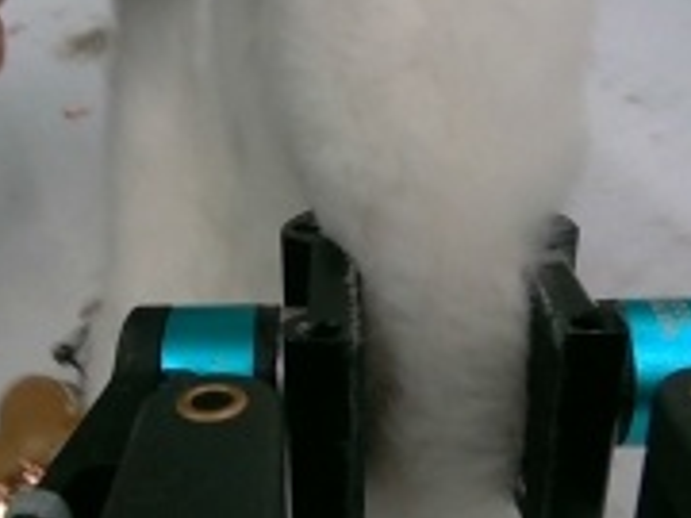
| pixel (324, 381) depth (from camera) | 3.4 inches. |
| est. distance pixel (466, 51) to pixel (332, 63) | 0.6 inches. |
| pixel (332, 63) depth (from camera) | 3.7 inches. |
